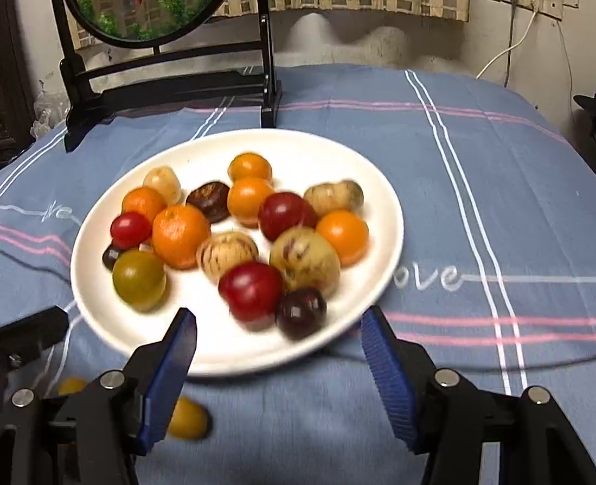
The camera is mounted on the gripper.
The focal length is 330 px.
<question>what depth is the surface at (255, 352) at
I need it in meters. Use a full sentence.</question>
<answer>In this image, the depth of the surface at (255, 352) is roughly 0.186 m.</answer>
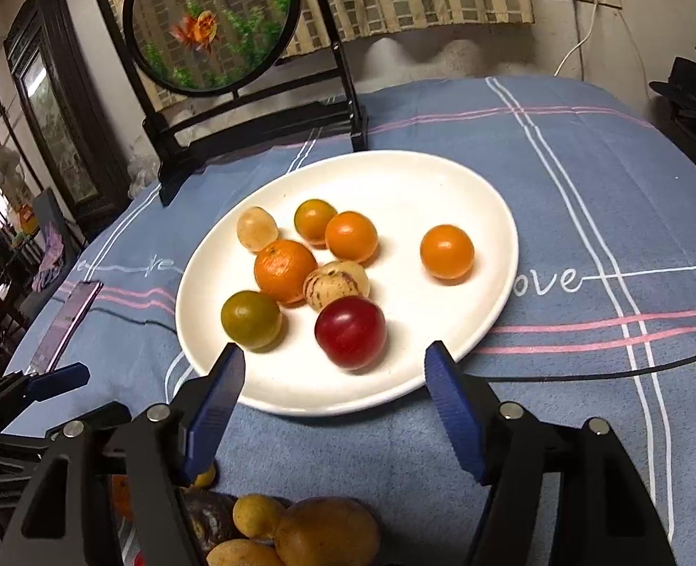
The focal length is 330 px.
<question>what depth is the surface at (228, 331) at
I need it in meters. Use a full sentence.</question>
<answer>In this image, the depth of the surface at (228, 331) is roughly 0.194 m.</answer>
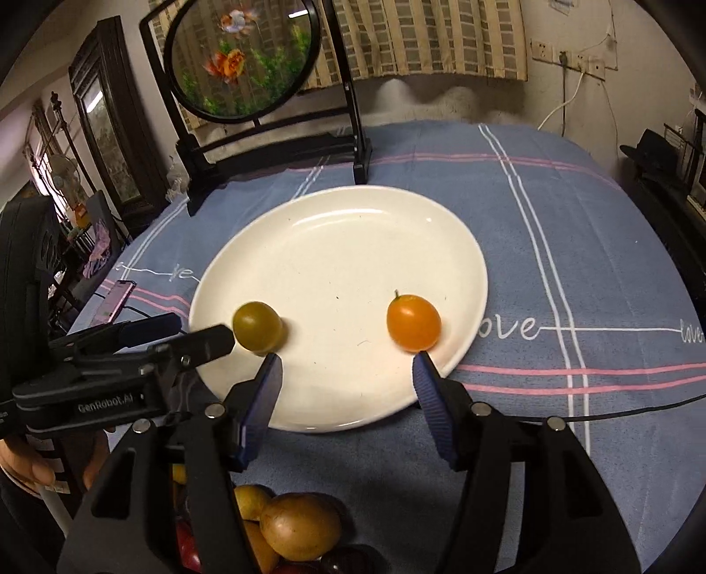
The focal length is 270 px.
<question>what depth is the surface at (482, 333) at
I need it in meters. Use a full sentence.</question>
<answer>In this image, the depth of the surface at (482, 333) is roughly 0.179 m.</answer>
